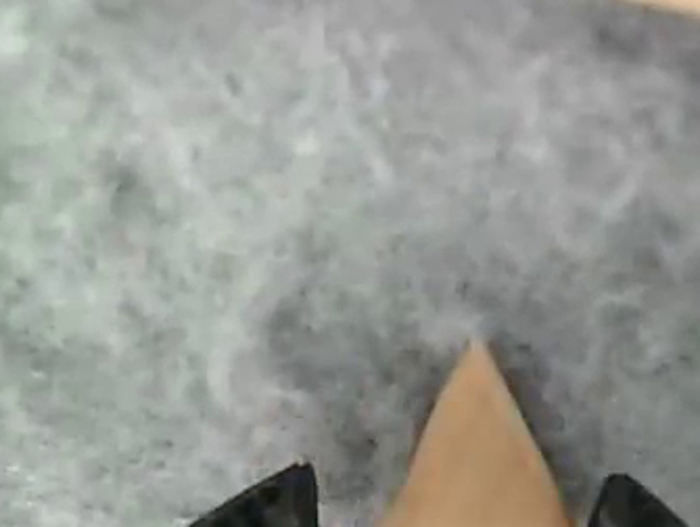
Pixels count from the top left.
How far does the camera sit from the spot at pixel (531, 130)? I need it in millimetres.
104 mm
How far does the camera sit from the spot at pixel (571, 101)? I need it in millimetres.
103 mm
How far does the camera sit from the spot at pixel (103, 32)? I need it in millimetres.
103 mm
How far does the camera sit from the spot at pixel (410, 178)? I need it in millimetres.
107 mm
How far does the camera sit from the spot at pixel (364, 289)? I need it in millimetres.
113 mm
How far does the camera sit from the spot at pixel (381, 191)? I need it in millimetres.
108 mm
